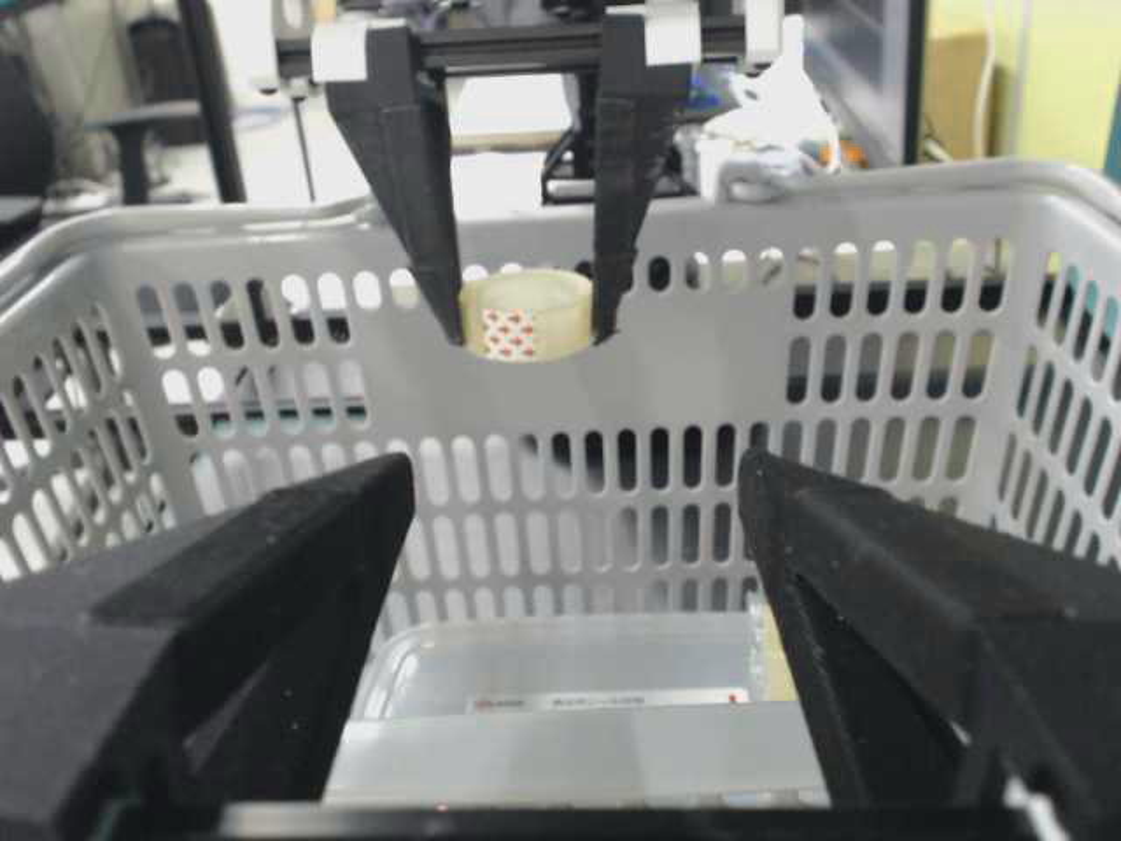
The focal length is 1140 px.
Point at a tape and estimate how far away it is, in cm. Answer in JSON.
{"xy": [528, 332], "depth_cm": 26.9}
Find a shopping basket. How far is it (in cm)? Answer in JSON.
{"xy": [876, 230], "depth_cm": 36.9}
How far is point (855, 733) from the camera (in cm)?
11.9
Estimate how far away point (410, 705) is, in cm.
37.8
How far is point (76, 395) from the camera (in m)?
0.369
